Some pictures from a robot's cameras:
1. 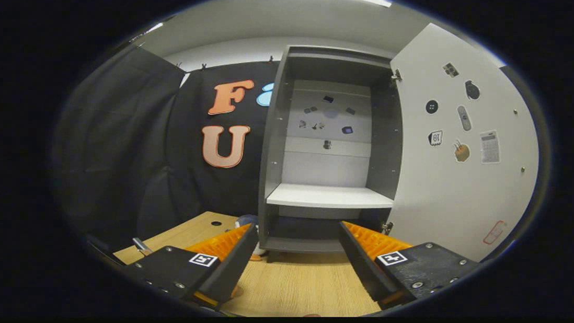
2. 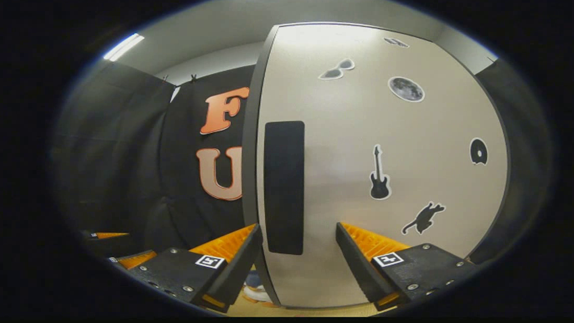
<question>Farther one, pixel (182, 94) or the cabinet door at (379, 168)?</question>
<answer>pixel (182, 94)</answer>
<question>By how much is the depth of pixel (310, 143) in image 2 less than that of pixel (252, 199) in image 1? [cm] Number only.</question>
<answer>35.3</answer>
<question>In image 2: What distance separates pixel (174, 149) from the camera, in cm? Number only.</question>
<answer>44.5</answer>
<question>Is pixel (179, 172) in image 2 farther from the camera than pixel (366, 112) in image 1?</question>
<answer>Yes.</answer>
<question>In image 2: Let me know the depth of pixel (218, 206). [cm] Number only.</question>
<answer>41.4</answer>
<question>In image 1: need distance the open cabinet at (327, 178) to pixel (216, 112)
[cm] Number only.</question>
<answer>43.9</answer>
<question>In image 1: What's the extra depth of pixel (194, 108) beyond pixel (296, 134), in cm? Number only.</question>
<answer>21.3</answer>
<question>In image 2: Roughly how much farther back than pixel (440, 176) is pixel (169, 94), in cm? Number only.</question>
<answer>35.8</answer>
